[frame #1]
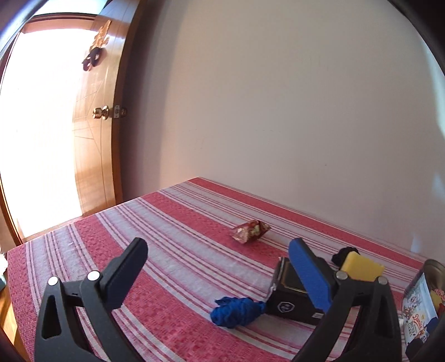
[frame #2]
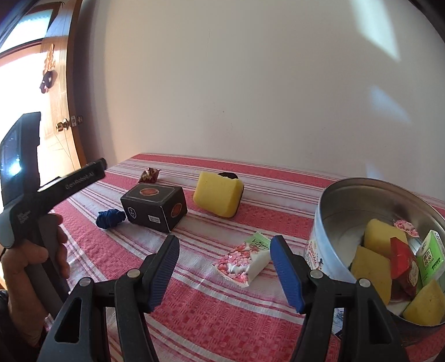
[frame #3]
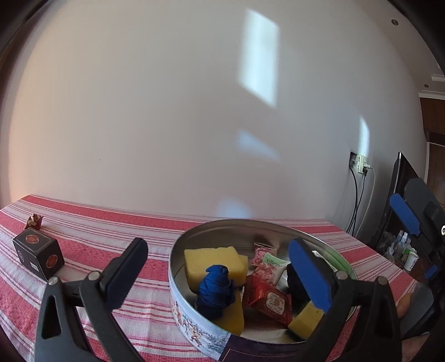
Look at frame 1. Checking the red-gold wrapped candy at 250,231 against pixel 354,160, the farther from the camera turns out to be pixel 354,160.
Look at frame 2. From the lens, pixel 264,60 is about 34.2cm away.
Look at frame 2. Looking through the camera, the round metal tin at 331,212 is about 21.0cm away.
